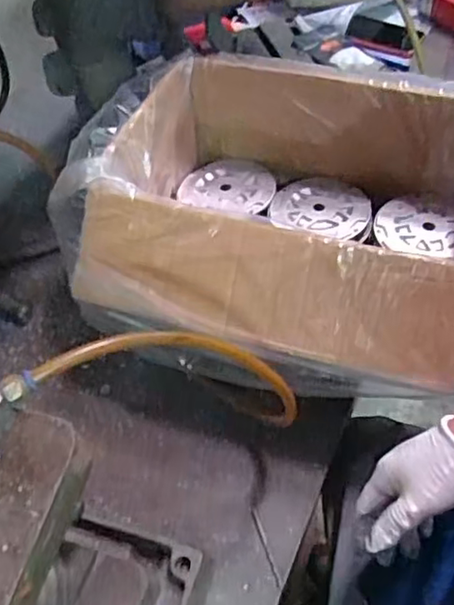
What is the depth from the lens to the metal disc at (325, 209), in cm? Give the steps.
Opposite edges: (272, 198), (372, 221)
Physical size across the line of sight ≈ 13.8 cm
Apparent size = sqrt((372 - 272)^2 + (221 - 198)^2) = 103 px
Focal length ≈ 630 px
Depth = focal length * physical size / apparent size = 630 * 13.8 / 103 = 84.4 cm
